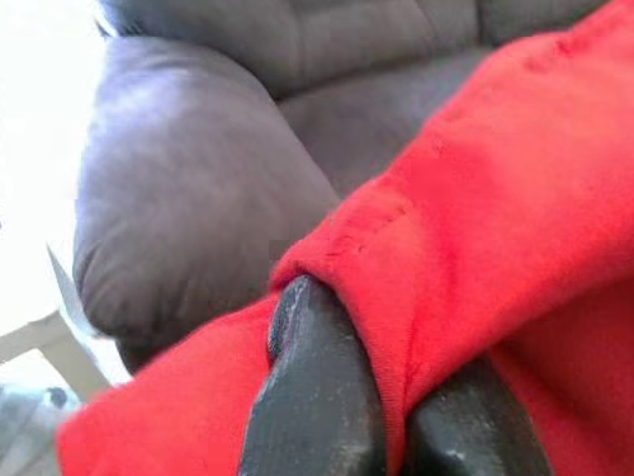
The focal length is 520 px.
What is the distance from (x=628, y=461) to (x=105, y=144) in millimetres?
581

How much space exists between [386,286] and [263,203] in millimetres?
418

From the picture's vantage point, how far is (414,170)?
8.5 cm

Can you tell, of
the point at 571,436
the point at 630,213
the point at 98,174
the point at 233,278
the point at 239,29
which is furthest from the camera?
the point at 239,29

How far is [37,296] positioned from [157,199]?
320 millimetres

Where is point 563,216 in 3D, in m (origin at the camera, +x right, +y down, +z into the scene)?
(0.031, -0.003, 0.063)

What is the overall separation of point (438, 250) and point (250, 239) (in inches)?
15.02

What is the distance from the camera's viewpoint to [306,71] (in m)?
0.880

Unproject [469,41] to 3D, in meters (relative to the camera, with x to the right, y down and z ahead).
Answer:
(0.280, -0.362, 0.941)

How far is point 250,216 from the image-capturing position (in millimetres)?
457

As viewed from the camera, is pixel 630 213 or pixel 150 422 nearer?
pixel 630 213

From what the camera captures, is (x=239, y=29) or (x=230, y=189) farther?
(x=239, y=29)

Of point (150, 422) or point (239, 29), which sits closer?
point (150, 422)

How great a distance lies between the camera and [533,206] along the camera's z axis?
0.066 m

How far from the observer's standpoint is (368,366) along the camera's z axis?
59 millimetres

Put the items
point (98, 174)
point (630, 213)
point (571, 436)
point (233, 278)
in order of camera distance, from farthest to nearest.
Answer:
1. point (98, 174)
2. point (233, 278)
3. point (571, 436)
4. point (630, 213)

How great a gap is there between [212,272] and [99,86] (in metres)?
0.433

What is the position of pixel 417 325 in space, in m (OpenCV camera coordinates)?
(0.012, 0.011, 0.061)

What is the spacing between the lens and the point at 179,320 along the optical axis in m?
0.432

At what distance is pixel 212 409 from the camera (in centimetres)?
8.1

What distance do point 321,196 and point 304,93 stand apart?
0.398 meters

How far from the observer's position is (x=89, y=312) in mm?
423

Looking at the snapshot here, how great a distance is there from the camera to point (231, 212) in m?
0.454
